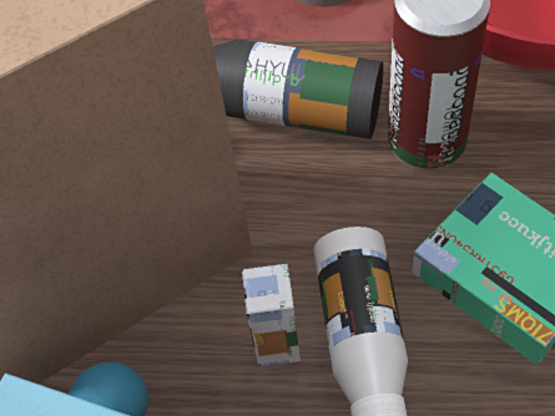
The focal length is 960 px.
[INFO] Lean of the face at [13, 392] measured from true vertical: 90°
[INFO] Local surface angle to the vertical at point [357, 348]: 71°
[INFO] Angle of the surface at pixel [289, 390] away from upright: 90°
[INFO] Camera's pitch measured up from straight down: 33°
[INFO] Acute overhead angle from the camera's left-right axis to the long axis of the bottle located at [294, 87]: 14°
